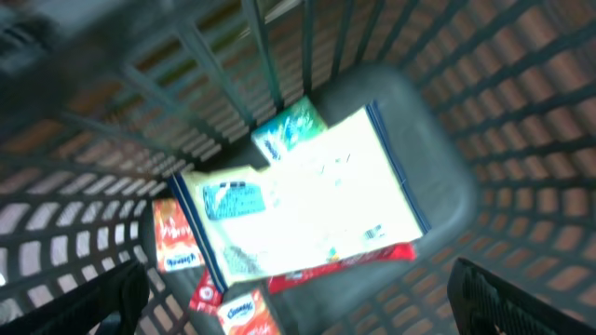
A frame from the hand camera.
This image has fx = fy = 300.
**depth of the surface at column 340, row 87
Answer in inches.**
Roughly 13.7 inches.

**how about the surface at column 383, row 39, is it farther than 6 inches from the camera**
Yes.

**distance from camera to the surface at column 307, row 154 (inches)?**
Roughly 12.4 inches.

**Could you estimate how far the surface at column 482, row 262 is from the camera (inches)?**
Roughly 11.1 inches.

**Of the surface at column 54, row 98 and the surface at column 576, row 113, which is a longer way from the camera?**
The surface at column 576, row 113.

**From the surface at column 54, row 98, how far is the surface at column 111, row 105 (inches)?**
Roughly 1.2 inches.

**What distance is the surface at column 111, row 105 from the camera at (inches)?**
Roughly 6.4 inches.

